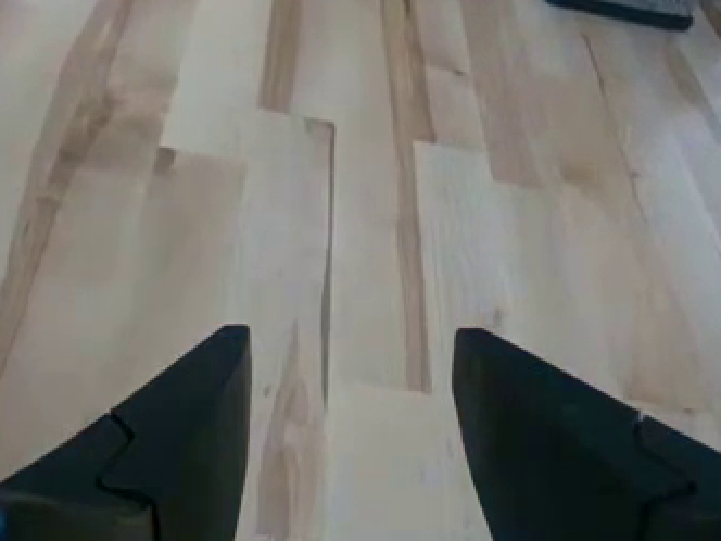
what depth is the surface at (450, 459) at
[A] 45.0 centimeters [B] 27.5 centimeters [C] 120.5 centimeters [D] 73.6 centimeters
[B]
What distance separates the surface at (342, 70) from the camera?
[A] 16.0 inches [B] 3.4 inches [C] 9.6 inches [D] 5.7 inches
[A]
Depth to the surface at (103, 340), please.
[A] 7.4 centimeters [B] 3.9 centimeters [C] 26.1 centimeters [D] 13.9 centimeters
[C]
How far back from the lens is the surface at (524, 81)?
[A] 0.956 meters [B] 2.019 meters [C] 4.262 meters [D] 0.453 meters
[D]
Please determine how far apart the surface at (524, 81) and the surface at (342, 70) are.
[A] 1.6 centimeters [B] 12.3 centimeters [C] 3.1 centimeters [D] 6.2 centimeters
[B]
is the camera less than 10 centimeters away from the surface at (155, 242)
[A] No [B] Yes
[A]
